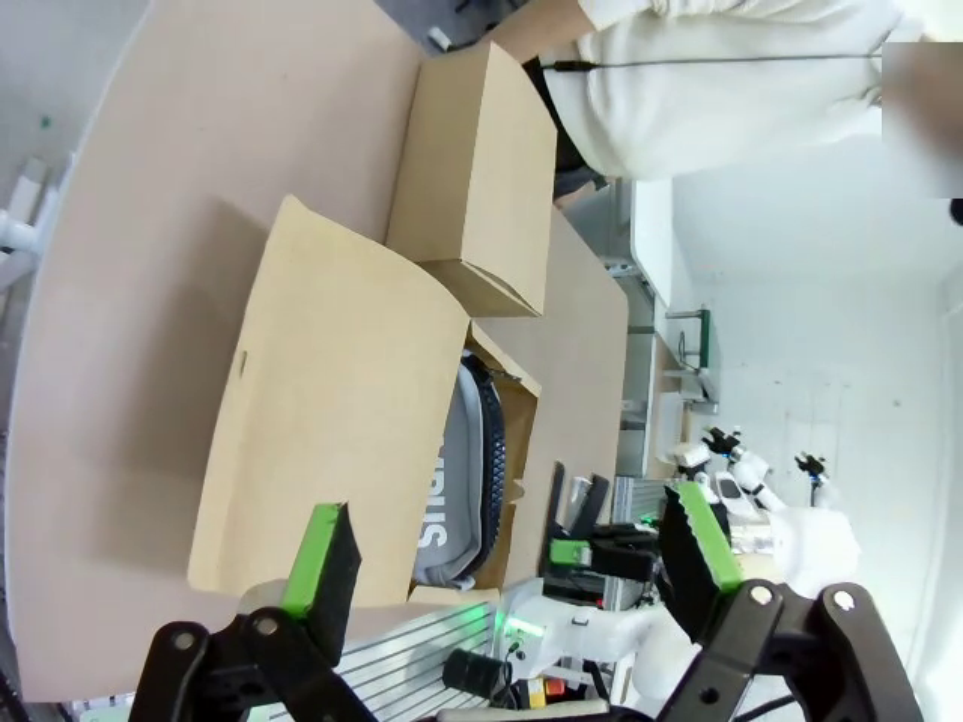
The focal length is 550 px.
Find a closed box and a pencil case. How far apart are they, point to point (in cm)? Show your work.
Closed box: pixel (482, 166), depth ~ 46.3 cm
Pencil case: pixel (465, 480), depth ~ 48.5 cm
Gap in the image plane ~ 28.1 cm
Depth gap = 48.5 - 46.3 = 2.2 cm
Straight-line distance = sqrt(gap in the image plane**2 + depth gap**2) = sqrt(28.1**2 + 2.2**2) = 28.2 cm
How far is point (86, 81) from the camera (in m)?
0.229
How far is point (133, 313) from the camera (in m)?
0.282
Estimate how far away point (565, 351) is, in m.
0.901
